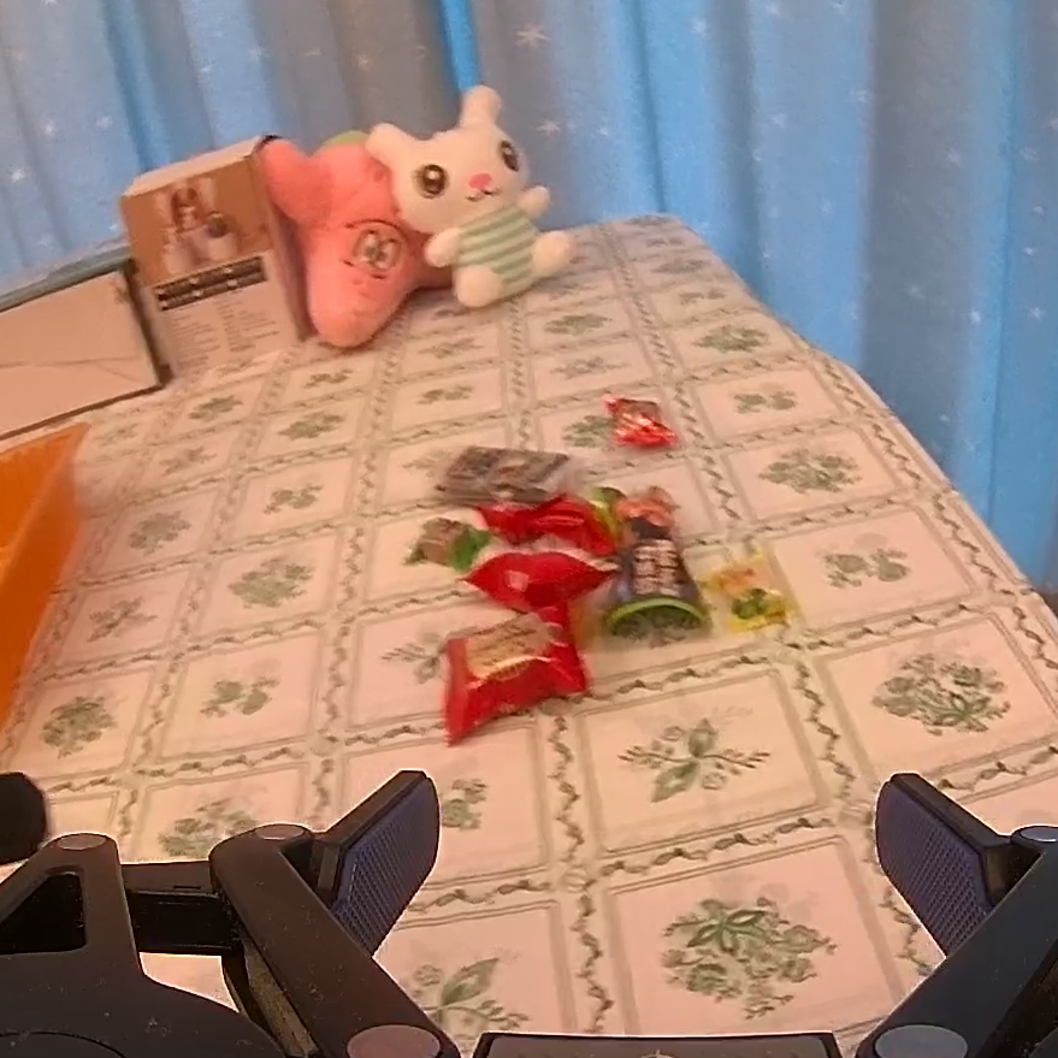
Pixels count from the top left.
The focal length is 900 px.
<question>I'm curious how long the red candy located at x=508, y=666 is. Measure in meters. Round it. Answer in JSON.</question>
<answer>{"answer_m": 0.06}</answer>
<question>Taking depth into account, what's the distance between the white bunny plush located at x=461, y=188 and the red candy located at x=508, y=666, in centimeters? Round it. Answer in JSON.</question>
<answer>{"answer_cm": 50}</answer>
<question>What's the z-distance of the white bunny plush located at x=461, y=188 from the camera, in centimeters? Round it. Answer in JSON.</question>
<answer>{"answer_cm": 69}</answer>
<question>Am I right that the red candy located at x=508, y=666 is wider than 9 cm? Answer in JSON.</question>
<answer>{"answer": false}</answer>
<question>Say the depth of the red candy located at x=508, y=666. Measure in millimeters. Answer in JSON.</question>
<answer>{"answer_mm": 355}</answer>
